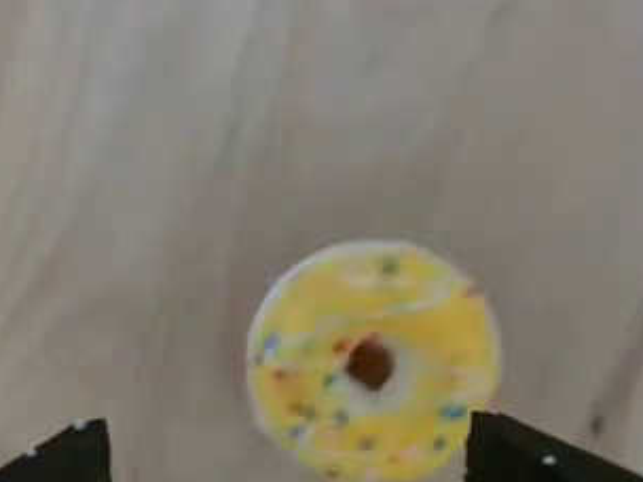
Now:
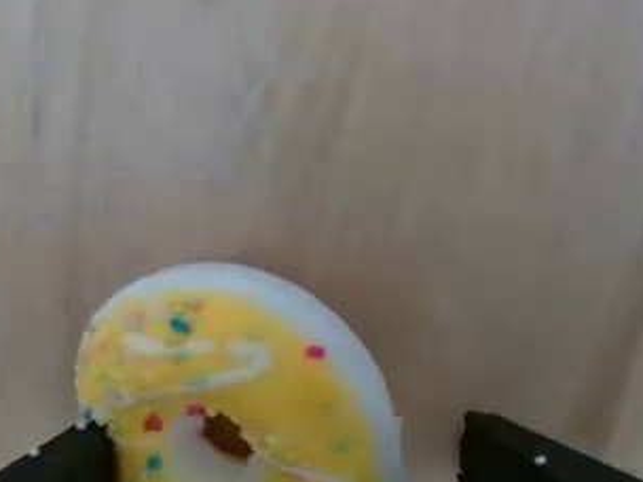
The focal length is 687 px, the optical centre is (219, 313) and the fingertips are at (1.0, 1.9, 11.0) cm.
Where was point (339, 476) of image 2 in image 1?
[482, 376]
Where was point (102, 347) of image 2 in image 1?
[315, 284]
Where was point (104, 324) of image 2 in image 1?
[311, 269]
